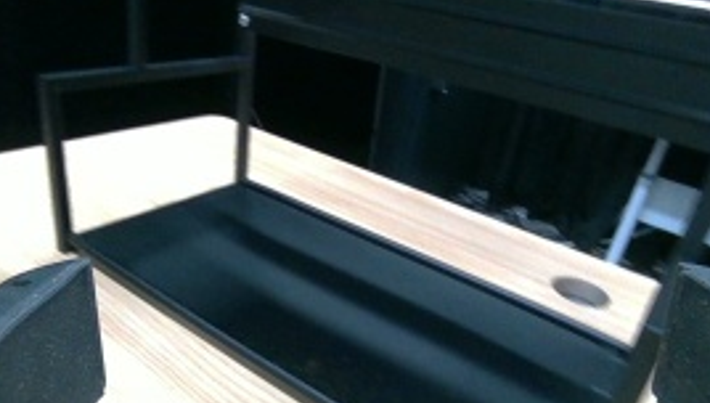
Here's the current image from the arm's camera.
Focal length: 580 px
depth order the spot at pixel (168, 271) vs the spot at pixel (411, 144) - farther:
the spot at pixel (411, 144)
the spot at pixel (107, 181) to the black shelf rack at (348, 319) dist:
284 millimetres
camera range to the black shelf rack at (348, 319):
378 millimetres
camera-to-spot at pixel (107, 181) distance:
523 millimetres
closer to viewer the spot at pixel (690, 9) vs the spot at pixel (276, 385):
the spot at pixel (276, 385)
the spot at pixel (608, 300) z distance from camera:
484 millimetres
